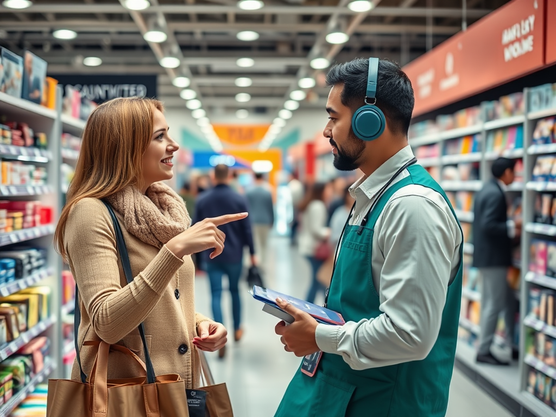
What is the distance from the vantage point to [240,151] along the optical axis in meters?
22.0

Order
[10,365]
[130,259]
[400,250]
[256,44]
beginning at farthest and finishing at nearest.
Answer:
[256,44] > [10,365] > [130,259] > [400,250]

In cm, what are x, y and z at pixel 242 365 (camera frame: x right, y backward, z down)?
(-34, -520, 151)

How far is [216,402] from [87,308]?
1.68 feet

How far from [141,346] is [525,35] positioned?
3.36 meters

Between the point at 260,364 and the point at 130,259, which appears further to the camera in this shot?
the point at 260,364

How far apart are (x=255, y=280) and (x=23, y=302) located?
8.99 ft

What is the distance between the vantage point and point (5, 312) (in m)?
3.13

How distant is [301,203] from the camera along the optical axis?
23.1ft

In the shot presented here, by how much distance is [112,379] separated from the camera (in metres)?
1.69

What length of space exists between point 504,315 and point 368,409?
165 inches

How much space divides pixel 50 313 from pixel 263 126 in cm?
1558

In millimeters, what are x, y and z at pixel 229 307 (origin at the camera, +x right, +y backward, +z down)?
(-698, -7770, 1422)

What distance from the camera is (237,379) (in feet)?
15.8

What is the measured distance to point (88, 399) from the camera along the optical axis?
160 centimetres

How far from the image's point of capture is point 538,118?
4.21m

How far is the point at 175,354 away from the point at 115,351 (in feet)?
0.64

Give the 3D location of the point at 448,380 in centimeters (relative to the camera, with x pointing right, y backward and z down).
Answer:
(50, -159, 51)

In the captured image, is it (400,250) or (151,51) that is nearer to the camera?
(400,250)

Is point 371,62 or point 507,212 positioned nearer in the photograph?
point 371,62

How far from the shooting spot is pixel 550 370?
3.79 m

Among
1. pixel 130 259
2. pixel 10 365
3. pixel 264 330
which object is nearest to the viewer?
pixel 130 259

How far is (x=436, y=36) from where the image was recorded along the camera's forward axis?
1045 centimetres
